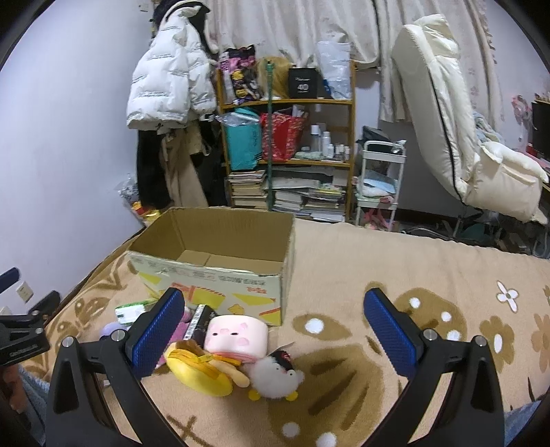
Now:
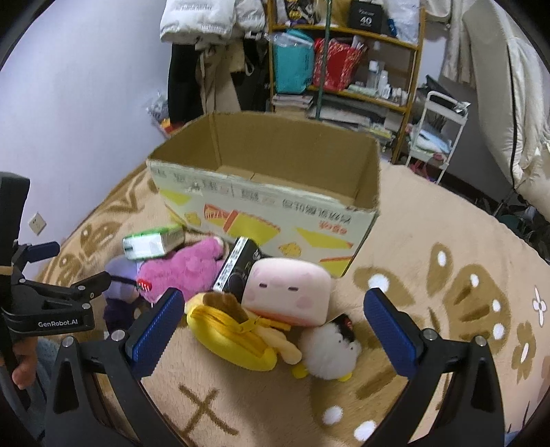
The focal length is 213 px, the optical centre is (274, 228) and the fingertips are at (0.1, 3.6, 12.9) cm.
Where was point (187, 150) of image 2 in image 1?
[156, 239]
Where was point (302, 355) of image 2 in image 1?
[249, 380]
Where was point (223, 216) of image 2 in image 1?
[186, 290]
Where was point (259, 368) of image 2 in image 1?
[220, 394]
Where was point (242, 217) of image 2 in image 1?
[198, 290]
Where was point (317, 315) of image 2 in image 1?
[255, 350]
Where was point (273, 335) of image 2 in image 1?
[223, 365]
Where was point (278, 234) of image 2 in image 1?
[224, 299]
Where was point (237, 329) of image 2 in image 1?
[196, 360]
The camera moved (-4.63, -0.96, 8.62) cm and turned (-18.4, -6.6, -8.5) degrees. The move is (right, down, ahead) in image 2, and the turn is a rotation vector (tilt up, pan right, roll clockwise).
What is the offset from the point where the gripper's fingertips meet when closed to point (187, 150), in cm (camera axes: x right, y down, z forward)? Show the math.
In image 1: (156, 239)
Lens distortion: too large to triangulate
Estimated depth ≈ 26.9 cm
Right of the camera ≈ -12.3 cm
Down from the camera ≈ -11.1 cm
From the fingertips = (right, down, depth) − fingertips = (-12.3, -11.1, 26.9) − (0.1, 3.6, 12.9) = (-12.4, -14.7, 14.0) cm
Between the fingers? no
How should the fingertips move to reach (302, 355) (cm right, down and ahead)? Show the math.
In image 1: (249, 380)
Lens distortion: too large to triangulate
Estimated depth ≈ 15.9 cm
Right of the camera ≈ 2.4 cm
Down from the camera ≈ 10.9 cm
From the fingertips = (right, down, depth) − fingertips = (2.4, 10.9, 15.9) − (0.1, 3.6, 12.9) = (2.3, 7.3, 3.0) cm
Between the fingers? no
